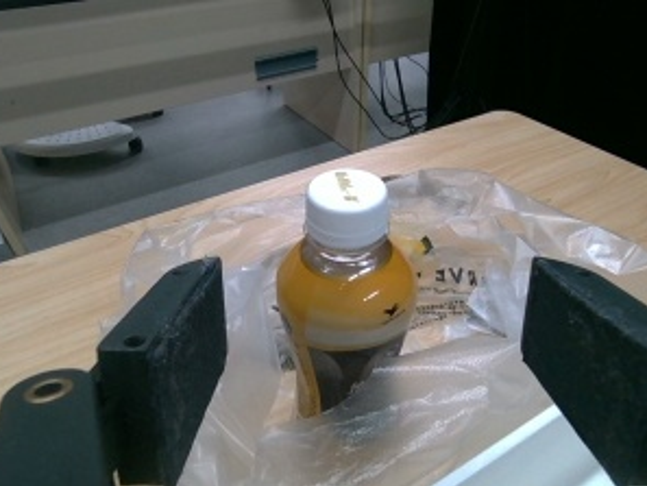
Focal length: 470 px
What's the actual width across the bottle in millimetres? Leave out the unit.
56
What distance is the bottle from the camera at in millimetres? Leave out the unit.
176
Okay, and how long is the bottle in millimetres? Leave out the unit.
84
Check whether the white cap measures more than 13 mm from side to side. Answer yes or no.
yes
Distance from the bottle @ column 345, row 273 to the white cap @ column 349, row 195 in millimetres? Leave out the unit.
29
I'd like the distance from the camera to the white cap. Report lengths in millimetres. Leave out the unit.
167
